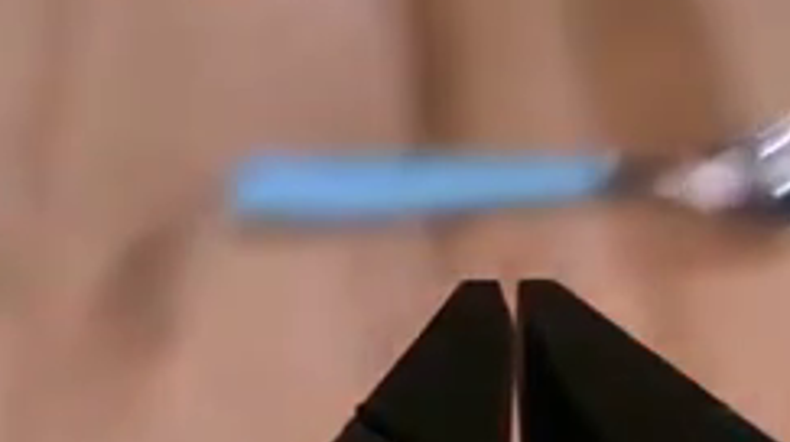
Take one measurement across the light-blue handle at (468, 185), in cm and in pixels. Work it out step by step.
Physical span ~ 9.0 cm
Edge pixels: (232, 191), (609, 182)
Span in the image = sqrt((609 - 232)**2 + (191 - 182)**2) = 377 px
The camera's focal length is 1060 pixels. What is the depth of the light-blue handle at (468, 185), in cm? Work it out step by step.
Distance from the camera = focal length * physical span / span in the image = 1060 * 9.0 / 377 = 25.3 cm
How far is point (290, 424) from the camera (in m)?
0.225
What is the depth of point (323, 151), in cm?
26.4
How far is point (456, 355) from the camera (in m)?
0.084
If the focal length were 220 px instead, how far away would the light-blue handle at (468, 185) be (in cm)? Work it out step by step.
Distance from the camera = focal length * physical span / span in the image = 220 * 9.0 / 377 = 5.3 cm
